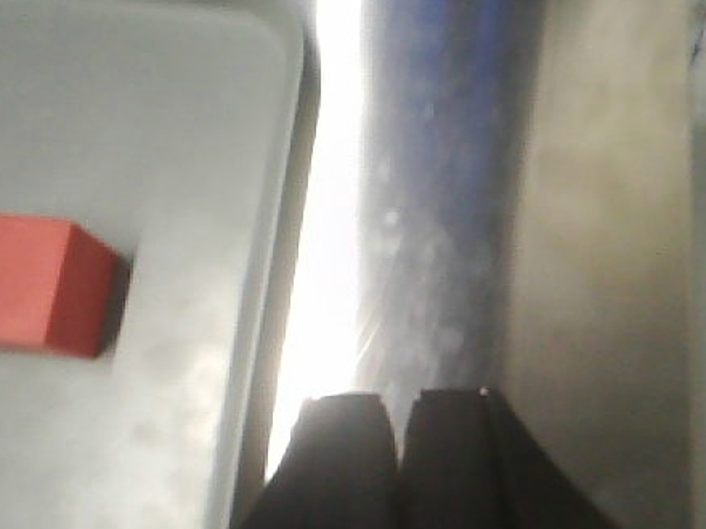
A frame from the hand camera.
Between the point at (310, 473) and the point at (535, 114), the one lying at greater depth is the point at (535, 114).
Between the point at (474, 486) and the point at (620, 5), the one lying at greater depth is the point at (620, 5).
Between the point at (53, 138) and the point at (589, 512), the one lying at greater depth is the point at (53, 138).
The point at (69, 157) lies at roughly 25.9 centimeters from the camera.
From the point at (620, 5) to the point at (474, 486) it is 21.7 centimeters.
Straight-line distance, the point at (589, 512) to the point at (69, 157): 21.6 centimeters.
